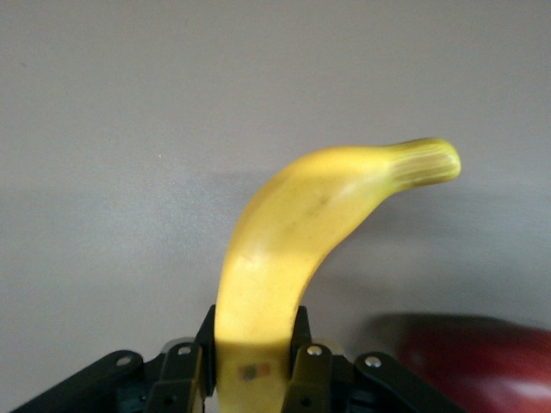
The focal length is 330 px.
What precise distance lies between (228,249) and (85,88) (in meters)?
0.183

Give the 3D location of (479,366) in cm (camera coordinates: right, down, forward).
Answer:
(9.9, 7.7, 16.3)

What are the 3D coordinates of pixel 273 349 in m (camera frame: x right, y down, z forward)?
(-0.002, 0.050, 0.120)

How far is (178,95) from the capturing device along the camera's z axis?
0.738 feet

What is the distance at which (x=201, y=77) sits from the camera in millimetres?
224

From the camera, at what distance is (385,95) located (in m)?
0.216

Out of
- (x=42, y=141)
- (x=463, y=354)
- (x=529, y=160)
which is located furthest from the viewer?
(x=42, y=141)

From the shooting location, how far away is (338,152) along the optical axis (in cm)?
12.4

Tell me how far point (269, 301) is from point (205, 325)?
0.126ft

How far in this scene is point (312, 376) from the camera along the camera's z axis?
9.9cm

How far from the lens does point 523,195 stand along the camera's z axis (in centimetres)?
20.9

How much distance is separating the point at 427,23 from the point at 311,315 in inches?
8.04

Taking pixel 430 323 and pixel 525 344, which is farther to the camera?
pixel 430 323

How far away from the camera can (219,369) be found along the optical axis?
12.2 cm

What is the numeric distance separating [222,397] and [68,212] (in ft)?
0.582

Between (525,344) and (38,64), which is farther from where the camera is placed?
(38,64)

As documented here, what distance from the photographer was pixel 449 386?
16.4 centimetres
